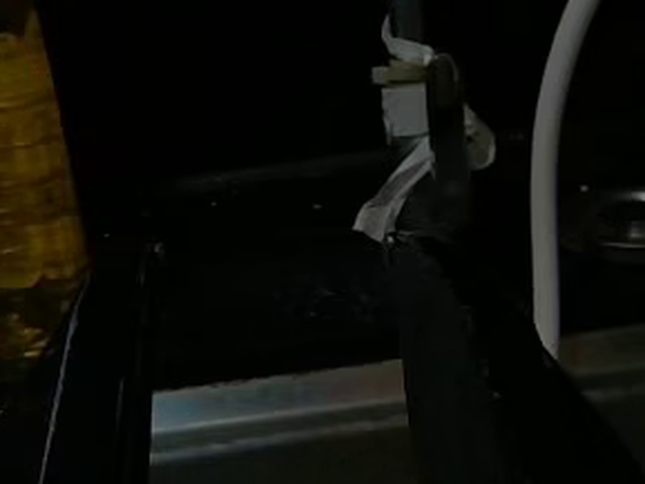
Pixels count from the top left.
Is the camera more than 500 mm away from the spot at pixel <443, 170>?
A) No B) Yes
A
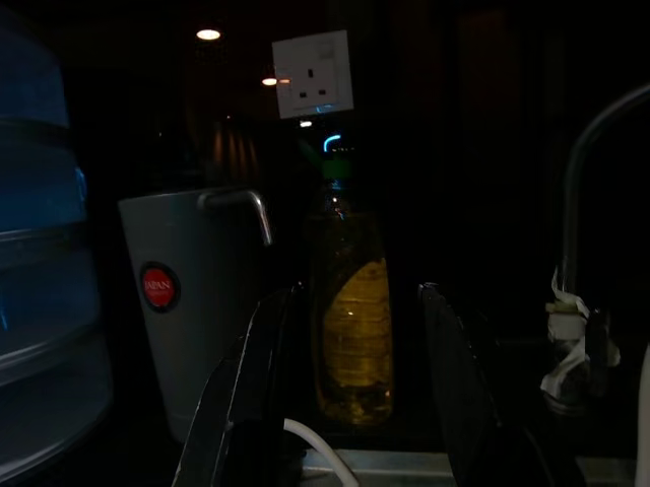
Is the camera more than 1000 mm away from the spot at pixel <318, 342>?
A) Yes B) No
B
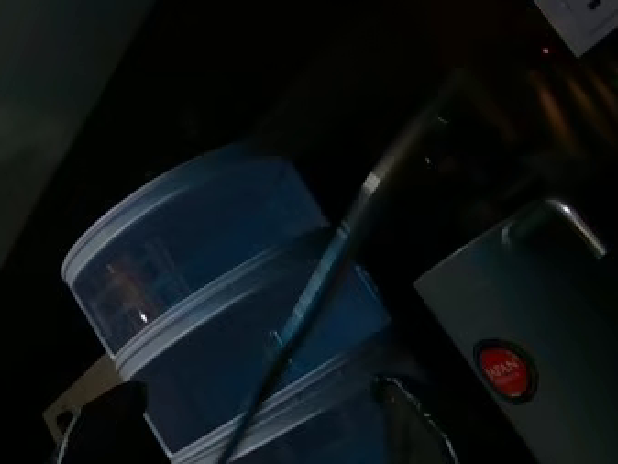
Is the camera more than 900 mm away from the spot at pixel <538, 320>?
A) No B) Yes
A
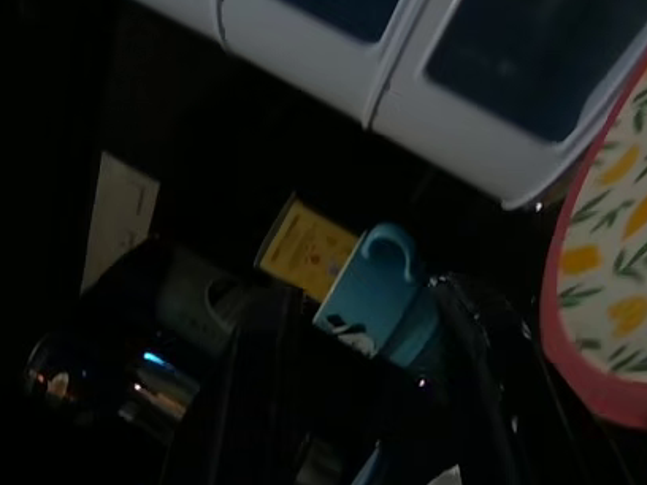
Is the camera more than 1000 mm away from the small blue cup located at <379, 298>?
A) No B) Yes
A
